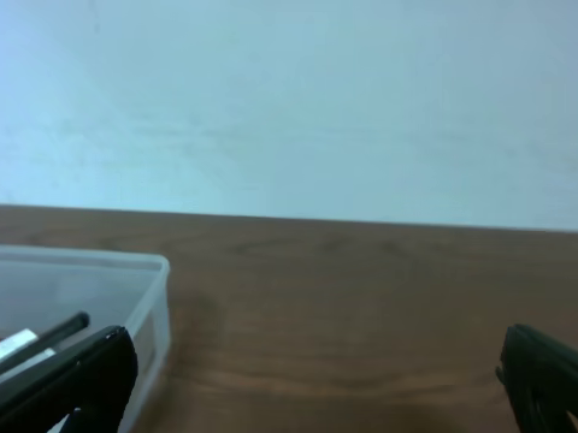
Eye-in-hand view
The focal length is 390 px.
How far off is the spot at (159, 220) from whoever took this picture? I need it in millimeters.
655 mm
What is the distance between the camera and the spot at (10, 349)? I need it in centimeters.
36.6 cm
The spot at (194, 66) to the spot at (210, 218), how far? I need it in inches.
9.4 in
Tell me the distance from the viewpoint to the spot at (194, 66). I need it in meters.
0.557 m
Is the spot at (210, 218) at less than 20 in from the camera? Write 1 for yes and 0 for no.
0
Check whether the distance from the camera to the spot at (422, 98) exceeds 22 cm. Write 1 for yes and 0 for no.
1
